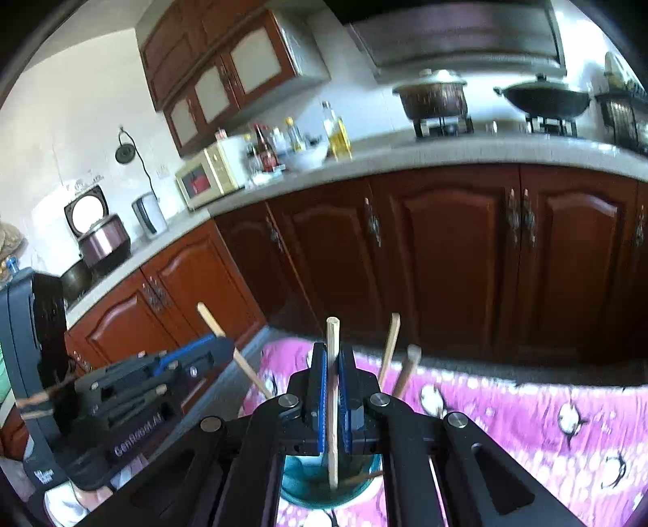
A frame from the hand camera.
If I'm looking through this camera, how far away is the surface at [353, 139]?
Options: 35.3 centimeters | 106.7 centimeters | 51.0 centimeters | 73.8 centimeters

106.7 centimeters

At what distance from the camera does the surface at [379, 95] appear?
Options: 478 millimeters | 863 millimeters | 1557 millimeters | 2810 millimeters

863 millimeters

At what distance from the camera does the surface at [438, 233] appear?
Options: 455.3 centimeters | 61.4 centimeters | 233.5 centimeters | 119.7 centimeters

61.4 centimeters

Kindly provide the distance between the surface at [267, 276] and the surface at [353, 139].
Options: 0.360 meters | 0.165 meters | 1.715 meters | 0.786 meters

0.786 meters

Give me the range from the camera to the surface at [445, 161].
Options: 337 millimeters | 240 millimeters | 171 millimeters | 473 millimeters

473 millimeters

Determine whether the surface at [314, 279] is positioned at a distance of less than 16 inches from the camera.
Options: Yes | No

No

